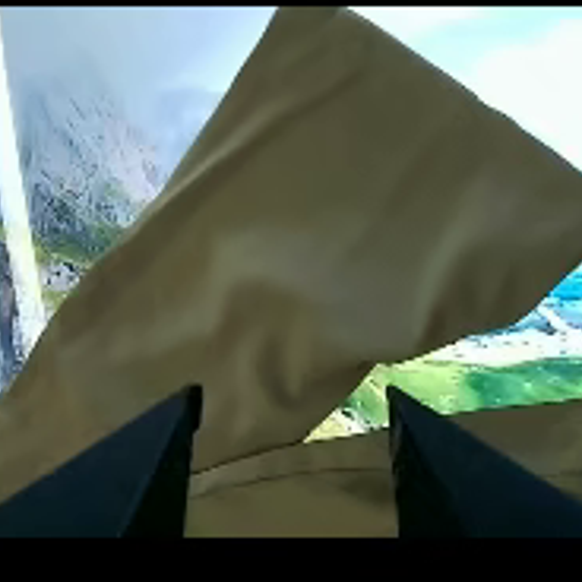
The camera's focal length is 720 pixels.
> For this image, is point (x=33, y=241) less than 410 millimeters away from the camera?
Nope
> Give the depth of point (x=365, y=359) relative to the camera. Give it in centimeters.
I'd estimate 43.7 centimeters.
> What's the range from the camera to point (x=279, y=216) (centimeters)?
47.2 centimeters, roughly.
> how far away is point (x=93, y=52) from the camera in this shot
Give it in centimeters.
About 61.9 centimeters.
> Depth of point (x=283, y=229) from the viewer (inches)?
Maybe 18.5 inches.
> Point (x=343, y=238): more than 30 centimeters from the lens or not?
Yep
